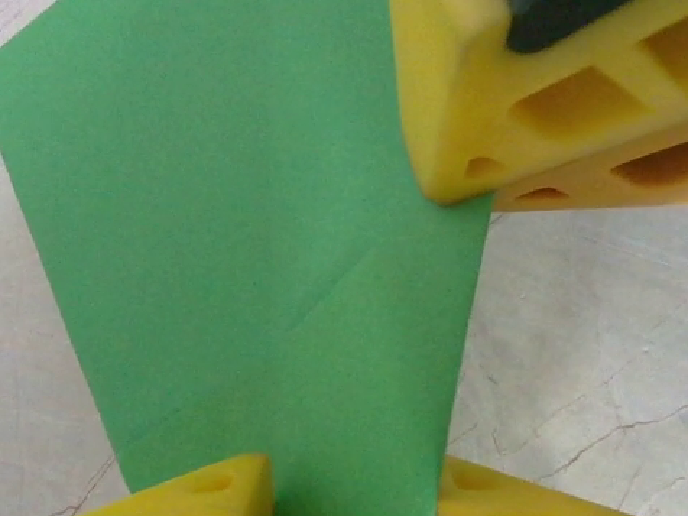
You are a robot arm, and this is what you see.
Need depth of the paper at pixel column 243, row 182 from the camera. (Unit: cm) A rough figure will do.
about 11 centimeters
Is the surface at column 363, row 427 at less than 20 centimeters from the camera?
yes
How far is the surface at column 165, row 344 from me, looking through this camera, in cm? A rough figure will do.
about 11 centimeters
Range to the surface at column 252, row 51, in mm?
about 112 millimeters
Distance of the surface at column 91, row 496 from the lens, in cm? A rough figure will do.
about 13 centimeters
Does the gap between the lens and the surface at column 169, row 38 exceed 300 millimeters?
no
